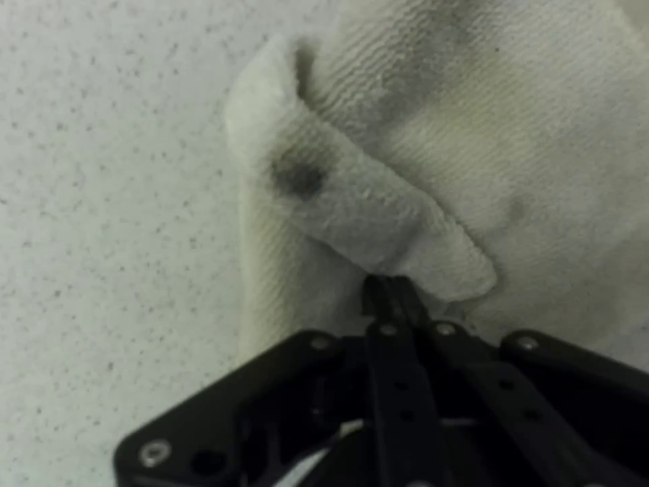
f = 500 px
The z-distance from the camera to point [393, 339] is 125 mm.
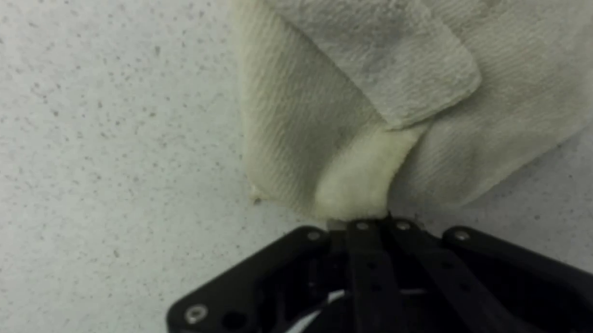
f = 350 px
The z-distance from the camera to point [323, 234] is 121 mm.
